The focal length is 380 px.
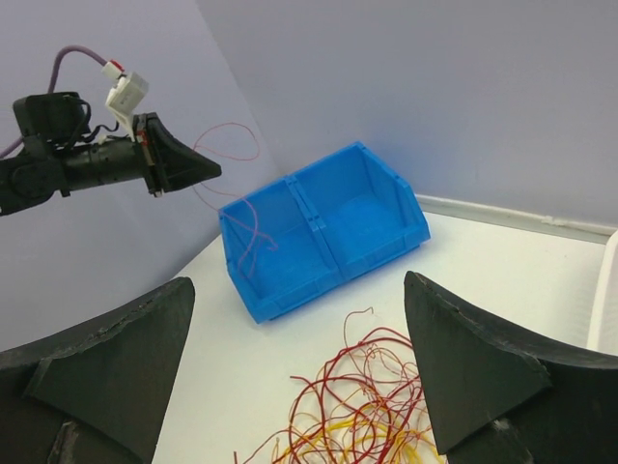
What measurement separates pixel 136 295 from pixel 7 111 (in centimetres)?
39.1

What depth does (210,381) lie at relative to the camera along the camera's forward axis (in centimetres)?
56.5

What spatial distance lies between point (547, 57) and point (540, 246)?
250 millimetres

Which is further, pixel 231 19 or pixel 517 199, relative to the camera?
pixel 231 19

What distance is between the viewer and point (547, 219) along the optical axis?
1.907 ft

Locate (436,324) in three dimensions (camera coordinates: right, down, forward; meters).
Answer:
(0.036, 0.026, 0.110)

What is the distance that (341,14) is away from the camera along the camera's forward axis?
581mm

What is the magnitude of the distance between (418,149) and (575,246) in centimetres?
28.3

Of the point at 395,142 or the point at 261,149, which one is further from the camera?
the point at 261,149

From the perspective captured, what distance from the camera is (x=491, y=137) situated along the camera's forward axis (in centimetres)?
56.3

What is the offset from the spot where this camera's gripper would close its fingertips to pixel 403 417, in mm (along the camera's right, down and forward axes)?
(109, 187, 279)

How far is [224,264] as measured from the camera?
0.781 m

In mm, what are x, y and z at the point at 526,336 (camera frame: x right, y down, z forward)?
(48, 23, 84)

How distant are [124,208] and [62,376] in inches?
29.16

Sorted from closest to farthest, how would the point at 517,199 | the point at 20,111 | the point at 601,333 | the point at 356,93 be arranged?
the point at 601,333
the point at 20,111
the point at 517,199
the point at 356,93

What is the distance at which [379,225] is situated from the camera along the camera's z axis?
695 mm

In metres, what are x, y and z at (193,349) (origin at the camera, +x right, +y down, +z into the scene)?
(-0.195, 0.190, 0.629)

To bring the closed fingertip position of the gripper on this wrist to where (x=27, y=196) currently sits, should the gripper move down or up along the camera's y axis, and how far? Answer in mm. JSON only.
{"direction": "up", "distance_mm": 62}

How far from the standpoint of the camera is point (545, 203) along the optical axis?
57.6 centimetres

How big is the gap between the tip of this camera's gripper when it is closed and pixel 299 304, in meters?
0.456

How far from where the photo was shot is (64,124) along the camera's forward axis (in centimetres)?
45.0

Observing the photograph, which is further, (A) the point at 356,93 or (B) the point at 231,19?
(B) the point at 231,19

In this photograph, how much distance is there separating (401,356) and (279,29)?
1.909ft

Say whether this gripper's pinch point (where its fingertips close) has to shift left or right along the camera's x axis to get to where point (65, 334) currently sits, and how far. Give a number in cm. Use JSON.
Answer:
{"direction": "left", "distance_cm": 5.3}

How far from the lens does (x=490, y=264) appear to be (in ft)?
1.800

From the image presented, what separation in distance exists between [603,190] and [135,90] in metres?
0.613

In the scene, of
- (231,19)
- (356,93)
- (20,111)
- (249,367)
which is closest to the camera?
(20,111)
